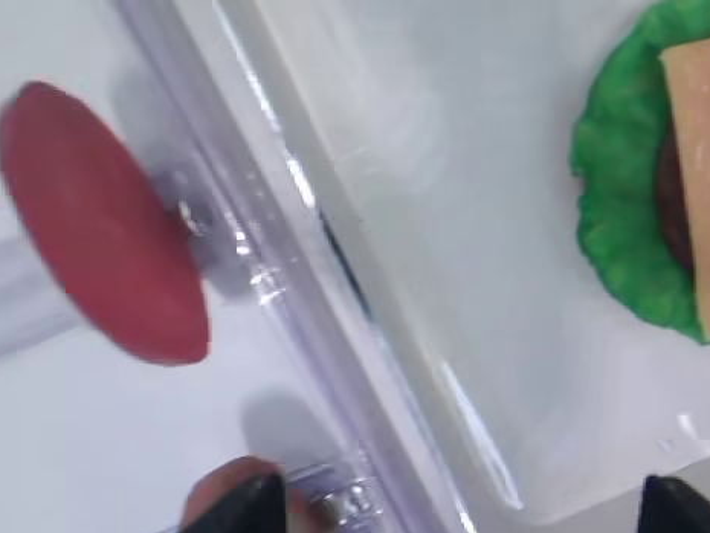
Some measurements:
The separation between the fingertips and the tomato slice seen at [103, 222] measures 11.7 centimeters.
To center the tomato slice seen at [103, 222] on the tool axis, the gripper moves 8.5 centimeters to the left and 2.9 centimeters up.
